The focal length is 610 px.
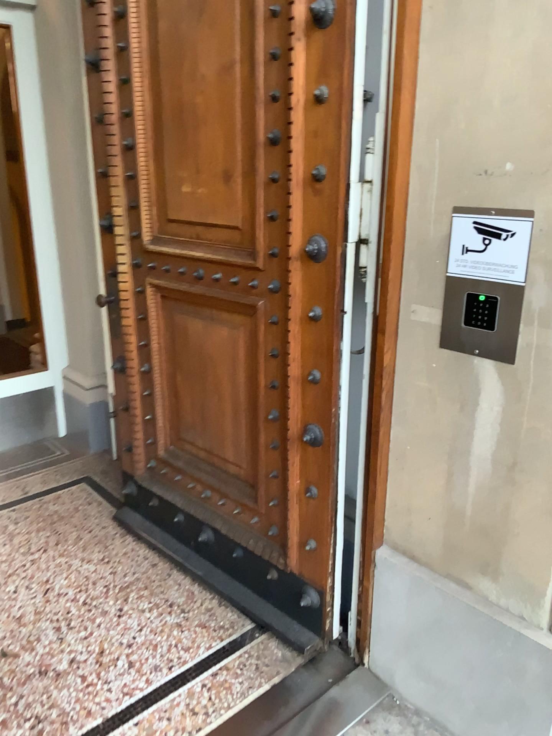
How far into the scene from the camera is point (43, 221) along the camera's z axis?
3309 millimetres

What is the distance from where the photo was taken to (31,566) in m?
2.45

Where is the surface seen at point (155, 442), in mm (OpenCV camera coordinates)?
(-491, 340, 2514)

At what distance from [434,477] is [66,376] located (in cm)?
251

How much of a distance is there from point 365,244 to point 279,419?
0.64m

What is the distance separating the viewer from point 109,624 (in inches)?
84.8

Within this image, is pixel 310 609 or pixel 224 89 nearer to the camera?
pixel 224 89

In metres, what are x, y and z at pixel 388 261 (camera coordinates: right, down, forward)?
(0.30, -0.26, 1.64)

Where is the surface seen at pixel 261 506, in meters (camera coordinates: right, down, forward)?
(-0.05, 0.51, 2.14)

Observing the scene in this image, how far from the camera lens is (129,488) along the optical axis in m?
3.01

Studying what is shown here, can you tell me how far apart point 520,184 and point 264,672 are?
1627 millimetres

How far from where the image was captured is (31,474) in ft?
10.3

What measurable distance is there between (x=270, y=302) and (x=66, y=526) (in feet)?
5.03

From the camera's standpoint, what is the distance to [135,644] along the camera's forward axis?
2068 millimetres

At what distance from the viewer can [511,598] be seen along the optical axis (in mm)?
1560

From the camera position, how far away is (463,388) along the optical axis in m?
1.56

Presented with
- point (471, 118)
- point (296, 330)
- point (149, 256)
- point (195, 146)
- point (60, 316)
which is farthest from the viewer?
point (60, 316)

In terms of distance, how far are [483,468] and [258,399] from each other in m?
0.77

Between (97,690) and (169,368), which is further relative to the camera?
(169,368)

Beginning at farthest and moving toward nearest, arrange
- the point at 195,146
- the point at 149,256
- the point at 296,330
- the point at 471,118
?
the point at 149,256 > the point at 195,146 > the point at 296,330 > the point at 471,118

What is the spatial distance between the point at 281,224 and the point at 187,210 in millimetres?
452

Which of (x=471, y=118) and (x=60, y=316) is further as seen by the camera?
(x=60, y=316)

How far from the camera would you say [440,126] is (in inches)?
57.8
